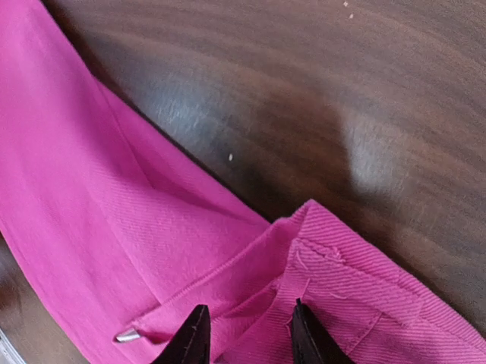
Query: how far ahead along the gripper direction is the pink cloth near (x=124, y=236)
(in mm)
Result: 36 millimetres
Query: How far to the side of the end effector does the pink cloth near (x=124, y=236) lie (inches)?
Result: 2.6 inches left
